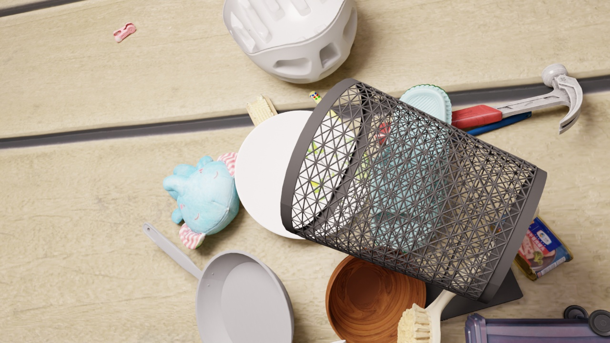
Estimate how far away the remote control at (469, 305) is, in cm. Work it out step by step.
Opposite edges: (425, 304), (520, 288)
True size parallel to the image plane ≈ 13.9 cm
Apparent size = √((520 - 425)² + (304 - 288)²) = 96 px
Focal length ≈ 440 px
Distance = focal length × true size / apparent size = 440 × 13.9 / 96 = 63.7 cm
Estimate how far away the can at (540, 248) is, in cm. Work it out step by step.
Opposite edges: (533, 219), (570, 260)
True size parallel to the image plane ≈ 7.8 cm
Apparent size = √((570 - 533)² + (260 - 219)²) = 55 px
Distance = focal length × true size / apparent size = 440 × 7.8 / 55 = 62.4 cm
